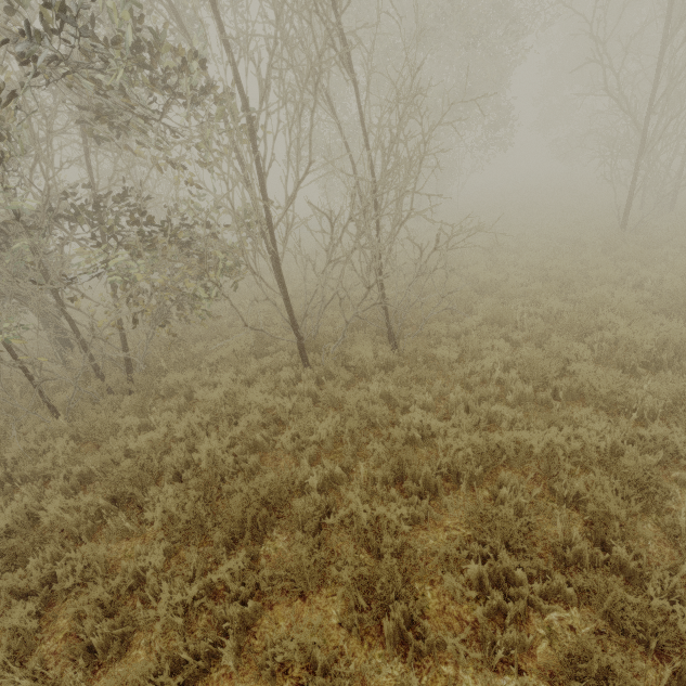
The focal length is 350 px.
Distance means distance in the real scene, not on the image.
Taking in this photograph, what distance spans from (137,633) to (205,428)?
299 centimetres

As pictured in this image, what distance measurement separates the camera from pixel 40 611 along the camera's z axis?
3427mm

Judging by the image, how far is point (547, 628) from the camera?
304cm

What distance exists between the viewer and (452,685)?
102 inches

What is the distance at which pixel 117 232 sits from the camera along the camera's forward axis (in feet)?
24.1

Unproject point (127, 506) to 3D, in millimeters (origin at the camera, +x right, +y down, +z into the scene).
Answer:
(-3084, 2336, 4954)

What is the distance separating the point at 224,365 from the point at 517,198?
24131 millimetres

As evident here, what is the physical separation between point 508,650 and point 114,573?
417 centimetres

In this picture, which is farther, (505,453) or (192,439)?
(192,439)

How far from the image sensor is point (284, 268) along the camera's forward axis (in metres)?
15.9

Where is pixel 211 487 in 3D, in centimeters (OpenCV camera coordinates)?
(-174, 190, 459)

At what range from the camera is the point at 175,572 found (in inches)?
154

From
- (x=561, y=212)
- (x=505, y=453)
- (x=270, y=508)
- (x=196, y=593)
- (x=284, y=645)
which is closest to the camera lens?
(x=284, y=645)

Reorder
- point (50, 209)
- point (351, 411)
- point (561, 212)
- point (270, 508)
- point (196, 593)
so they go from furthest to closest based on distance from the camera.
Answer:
point (561, 212) > point (50, 209) > point (351, 411) > point (270, 508) > point (196, 593)

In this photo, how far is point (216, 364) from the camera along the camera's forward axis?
7859 millimetres

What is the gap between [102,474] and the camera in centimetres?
525

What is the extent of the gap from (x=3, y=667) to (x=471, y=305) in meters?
9.48

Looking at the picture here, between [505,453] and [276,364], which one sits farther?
[276,364]

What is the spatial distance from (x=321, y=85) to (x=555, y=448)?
23.9 feet

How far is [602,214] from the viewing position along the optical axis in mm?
15128

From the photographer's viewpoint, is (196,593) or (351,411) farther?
(351,411)

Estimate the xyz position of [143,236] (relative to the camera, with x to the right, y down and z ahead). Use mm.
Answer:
(-3724, -1986, 6444)
